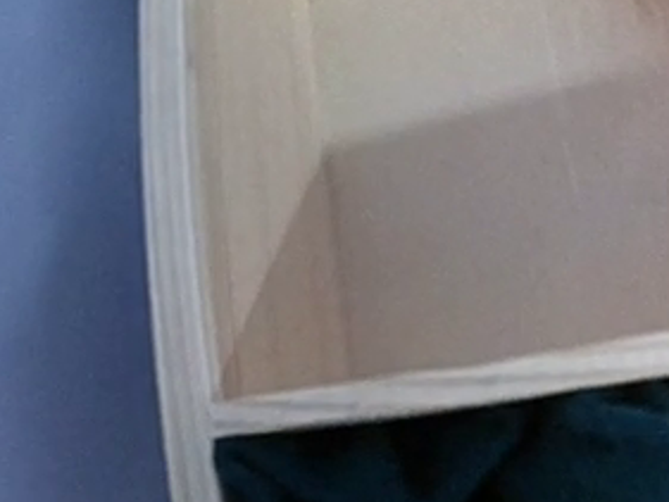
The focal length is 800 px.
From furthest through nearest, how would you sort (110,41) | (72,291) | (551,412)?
(110,41)
(72,291)
(551,412)

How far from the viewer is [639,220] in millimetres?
118

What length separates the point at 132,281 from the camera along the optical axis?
0.551ft

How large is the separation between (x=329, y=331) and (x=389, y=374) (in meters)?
0.012

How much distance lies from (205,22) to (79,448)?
0.258 ft

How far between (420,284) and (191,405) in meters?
0.051

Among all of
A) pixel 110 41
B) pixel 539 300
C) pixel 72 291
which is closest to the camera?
pixel 539 300

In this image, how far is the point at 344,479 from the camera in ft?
0.277

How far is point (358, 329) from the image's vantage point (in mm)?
134

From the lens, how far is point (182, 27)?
106mm

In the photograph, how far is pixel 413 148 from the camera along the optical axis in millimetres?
135

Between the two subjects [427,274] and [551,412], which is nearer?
[551,412]

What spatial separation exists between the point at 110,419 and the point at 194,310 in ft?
0.209

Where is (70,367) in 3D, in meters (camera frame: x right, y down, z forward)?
(-0.050, 0.021, 0.144)

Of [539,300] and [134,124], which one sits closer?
[539,300]

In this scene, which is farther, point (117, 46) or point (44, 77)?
point (117, 46)

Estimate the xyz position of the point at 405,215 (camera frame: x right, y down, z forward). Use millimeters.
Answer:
(12, -6, 134)

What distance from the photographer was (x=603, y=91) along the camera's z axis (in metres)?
0.124

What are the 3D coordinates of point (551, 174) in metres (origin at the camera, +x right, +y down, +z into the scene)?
(0.035, -0.012, 0.125)

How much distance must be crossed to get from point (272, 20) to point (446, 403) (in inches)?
3.23

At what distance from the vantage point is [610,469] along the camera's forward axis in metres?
0.073

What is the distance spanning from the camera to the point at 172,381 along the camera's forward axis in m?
0.095

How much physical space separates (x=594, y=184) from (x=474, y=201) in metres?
0.020
